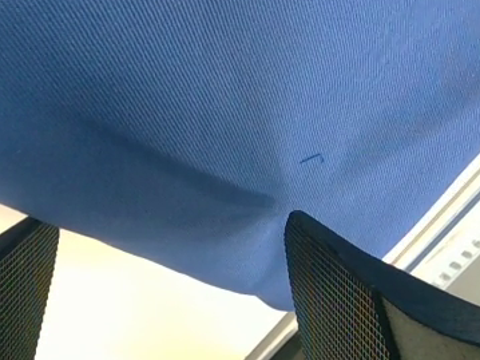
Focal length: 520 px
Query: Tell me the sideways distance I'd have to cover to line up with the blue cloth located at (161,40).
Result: Left: 0.002m
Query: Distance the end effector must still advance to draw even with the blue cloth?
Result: About 0.007m
